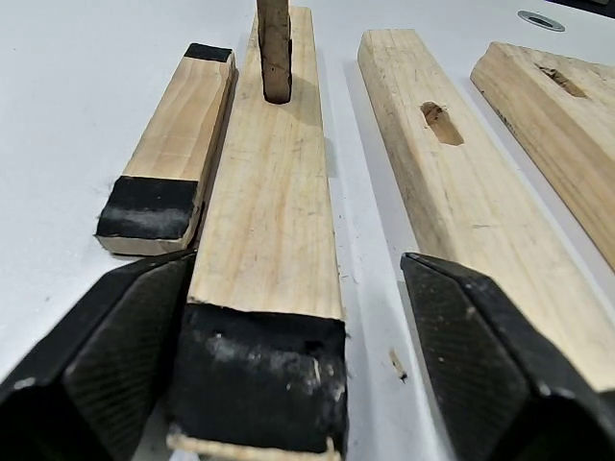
In this image, which is closer: the crossbar leg at 264,240 or the surface at 372,70?
crossbar leg at 264,240
Compute the norm of the vector from the surface at 515,67 to the surface at 206,403. Use inches.
9.3
distance from camera to the surface at 90,271 in inches?
3.7
